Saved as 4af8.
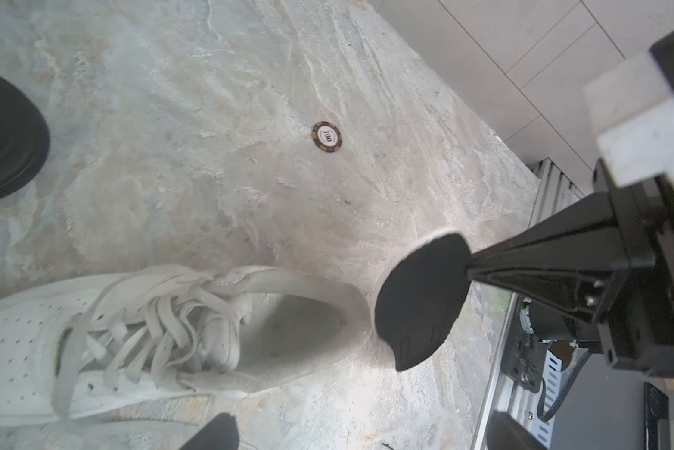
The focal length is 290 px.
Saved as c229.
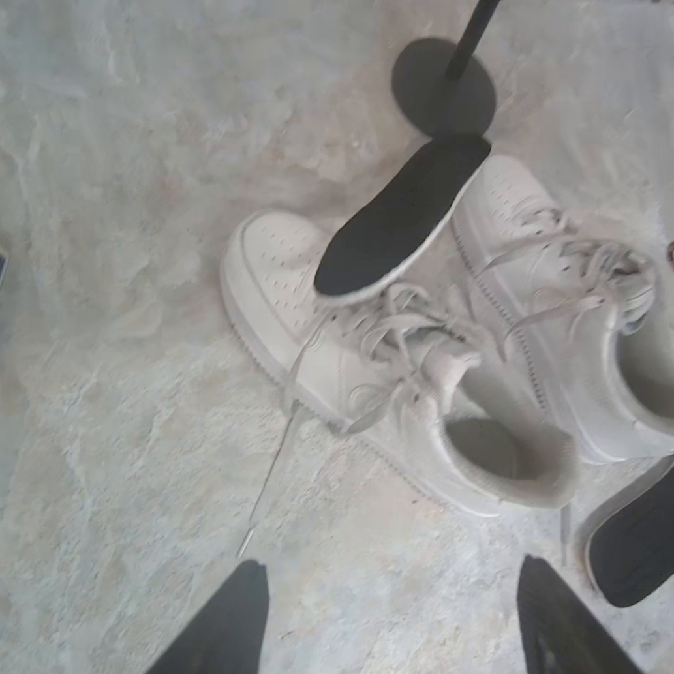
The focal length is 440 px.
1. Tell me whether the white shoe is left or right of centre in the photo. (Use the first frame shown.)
left
